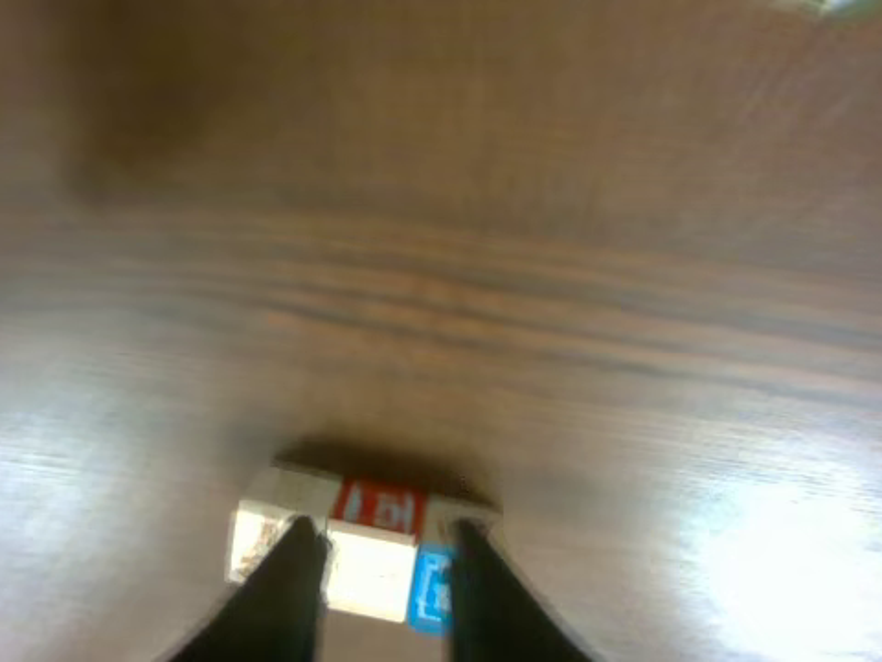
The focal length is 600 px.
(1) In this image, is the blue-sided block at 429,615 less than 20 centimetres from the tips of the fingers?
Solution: yep
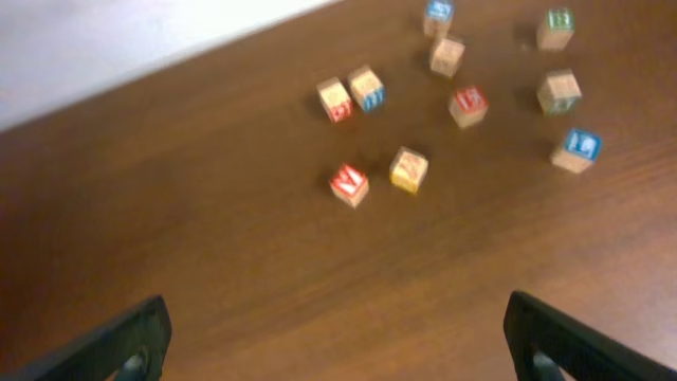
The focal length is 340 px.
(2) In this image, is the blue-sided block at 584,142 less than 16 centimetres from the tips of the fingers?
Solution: nope
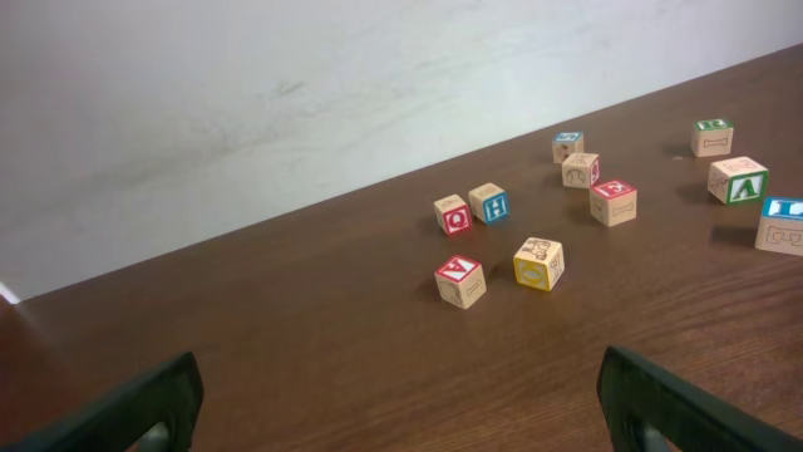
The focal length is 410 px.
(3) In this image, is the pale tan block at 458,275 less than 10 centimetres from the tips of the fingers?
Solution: nope
